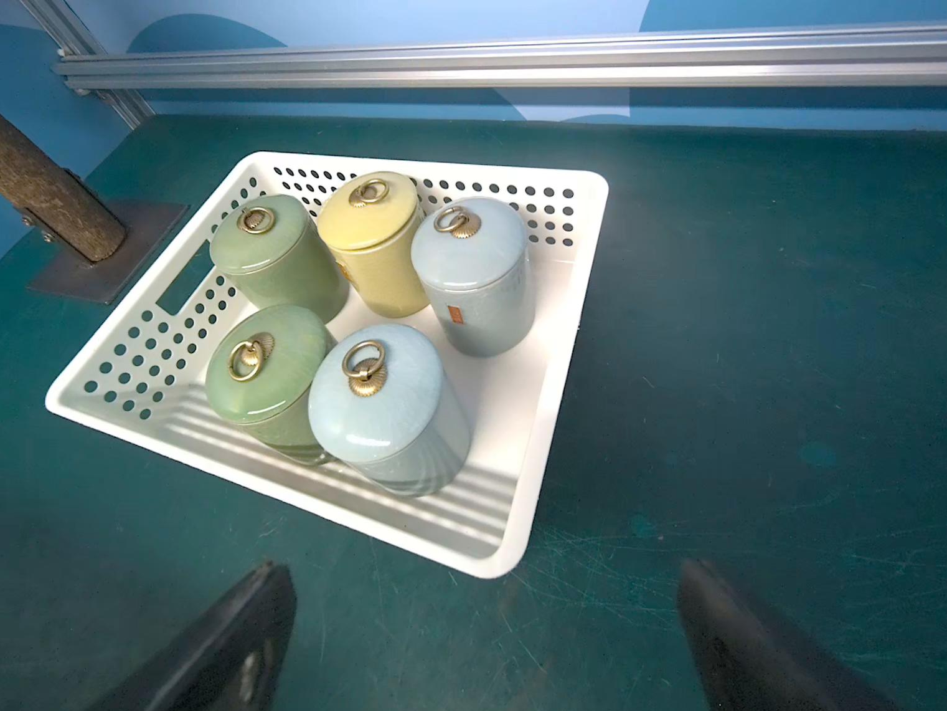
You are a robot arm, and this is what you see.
- After a vertical cut through the gripper's center, which piece, left or right, should I keep to hold on to the pale blue canister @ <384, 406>?
- Left.
- Does dragging the white perforated basket @ <131, 385> leftward take it away from the middle of the image?
- Yes.
